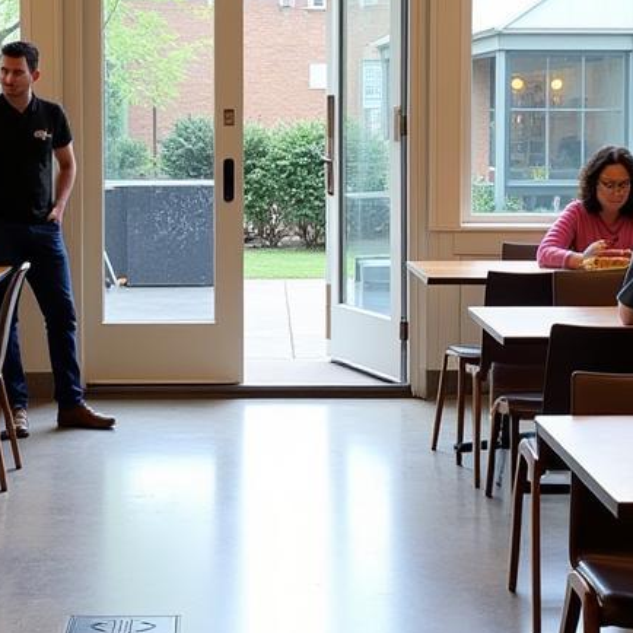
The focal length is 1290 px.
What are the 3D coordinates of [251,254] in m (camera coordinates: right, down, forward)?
(-0.74, -0.71, 14.56)

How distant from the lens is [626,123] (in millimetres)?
6716

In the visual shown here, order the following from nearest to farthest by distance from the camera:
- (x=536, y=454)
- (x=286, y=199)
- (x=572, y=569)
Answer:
(x=572, y=569) → (x=536, y=454) → (x=286, y=199)

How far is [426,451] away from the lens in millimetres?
5658

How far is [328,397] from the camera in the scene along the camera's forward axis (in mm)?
6648

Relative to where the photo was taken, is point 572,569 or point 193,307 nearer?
point 572,569

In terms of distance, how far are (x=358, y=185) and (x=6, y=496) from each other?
9.16 feet

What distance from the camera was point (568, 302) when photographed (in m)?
4.78

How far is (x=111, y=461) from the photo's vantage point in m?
5.38

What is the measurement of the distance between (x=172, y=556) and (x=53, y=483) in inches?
38.0

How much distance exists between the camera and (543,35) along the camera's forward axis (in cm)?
657

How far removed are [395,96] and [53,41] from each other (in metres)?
1.77

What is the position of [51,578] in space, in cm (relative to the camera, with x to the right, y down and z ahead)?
(-82, 81, 407)

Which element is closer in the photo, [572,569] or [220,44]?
[572,569]

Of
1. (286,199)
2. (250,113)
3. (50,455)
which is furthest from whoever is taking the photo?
(286,199)

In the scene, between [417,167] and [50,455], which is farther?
[417,167]

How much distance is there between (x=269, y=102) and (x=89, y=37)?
8.22 m

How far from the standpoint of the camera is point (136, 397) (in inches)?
259

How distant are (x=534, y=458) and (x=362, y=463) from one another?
5.84 feet

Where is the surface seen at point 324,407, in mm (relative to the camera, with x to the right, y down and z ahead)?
(36, 441, 6431)

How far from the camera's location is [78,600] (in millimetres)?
3905

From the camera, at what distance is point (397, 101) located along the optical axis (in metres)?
6.57

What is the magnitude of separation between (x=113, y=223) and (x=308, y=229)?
857 cm
